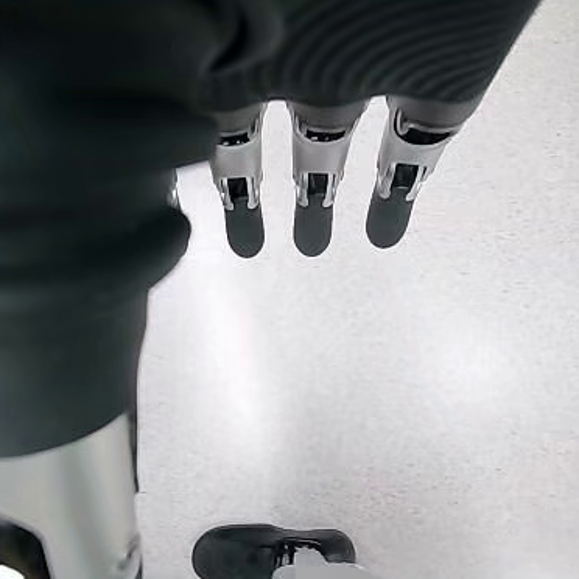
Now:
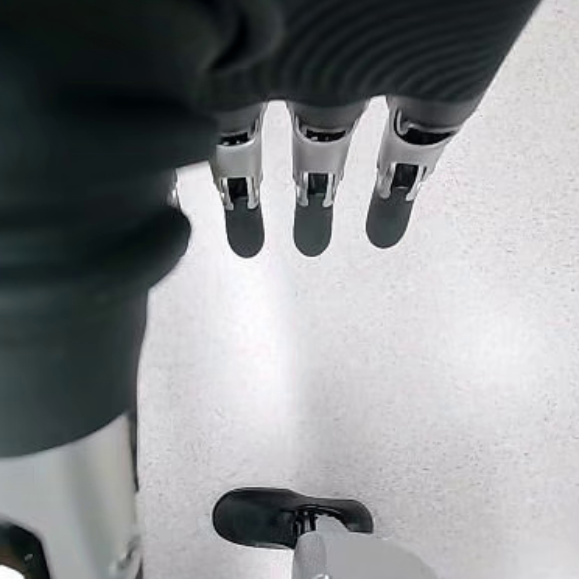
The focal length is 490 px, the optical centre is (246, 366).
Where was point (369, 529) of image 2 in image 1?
[351, 558]
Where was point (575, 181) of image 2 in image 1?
[517, 203]
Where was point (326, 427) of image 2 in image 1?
[300, 457]
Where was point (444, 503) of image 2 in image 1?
[423, 525]
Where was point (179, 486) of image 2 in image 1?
[156, 529]
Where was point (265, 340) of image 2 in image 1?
[234, 373]
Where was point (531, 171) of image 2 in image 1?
[476, 197]
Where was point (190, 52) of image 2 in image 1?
on the gripper
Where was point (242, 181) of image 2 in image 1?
on the gripper
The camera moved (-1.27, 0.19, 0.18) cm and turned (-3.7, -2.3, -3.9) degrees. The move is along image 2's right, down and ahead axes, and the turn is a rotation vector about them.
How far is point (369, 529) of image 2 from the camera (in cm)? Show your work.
Match in image 1: (351, 558)
Lens distortion: small
Corrected for the turn = (351, 558) rotated by (3.7, 2.3, 3.9) degrees = (357, 531)
Parallax in x = 357 − 369 = -12 px
Pixels from centre = 357 − 246 = 111 px
Depth = (focal length × move right − pixels from centre × move ahead) ÷ parallax = (490 × (-1.27) − 111 × 0.18) ÷ (-12) = (-622.3 − 19.98) ÷ (-12) = -642.28 ÷ (-12) = 53.5 cm
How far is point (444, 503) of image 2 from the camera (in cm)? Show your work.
Match in image 1: (423, 525)
Lens distortion: small
Corrected for the turn = (423, 525) rotated by (3.7, 2.3, 3.9) degrees = (432, 505)
Parallax in x = 432 − 444 = -12 px
Pixels from centre = 432 − 246 = 186 px
Depth = (focal length × move right − pixels from centre × move ahead) ÷ parallax = (490 × (-1.27) − 186 × 0.18) ÷ (-12) = (-622.3 − 33.48) ÷ (-12) = -655.78 ÷ (-12) = 54.6 cm
